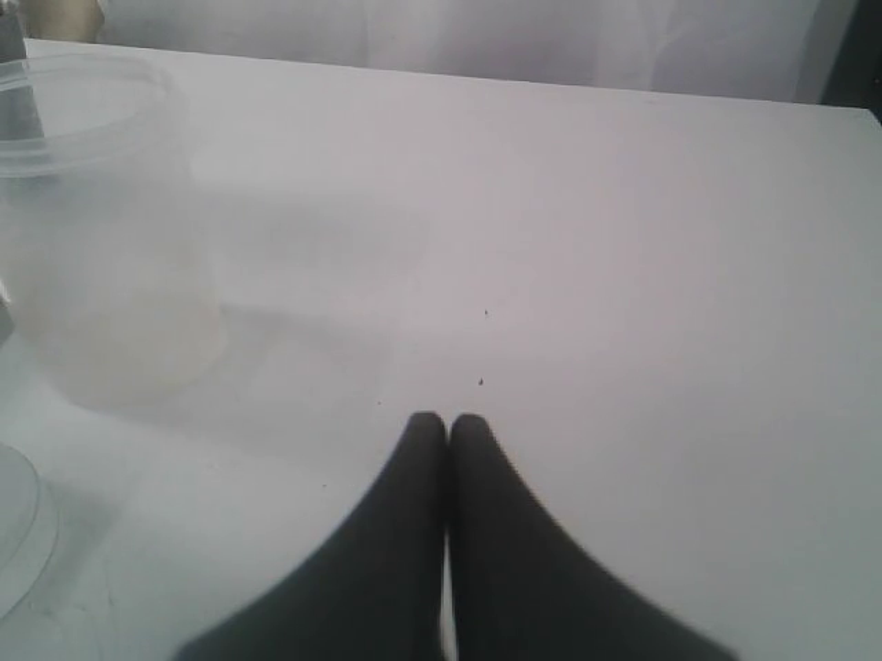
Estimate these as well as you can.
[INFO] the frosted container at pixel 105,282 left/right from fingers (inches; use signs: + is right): -5.3
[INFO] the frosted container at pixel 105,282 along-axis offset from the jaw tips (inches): 6.4
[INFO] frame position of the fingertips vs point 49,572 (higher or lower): higher
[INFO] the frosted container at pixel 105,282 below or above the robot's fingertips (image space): above
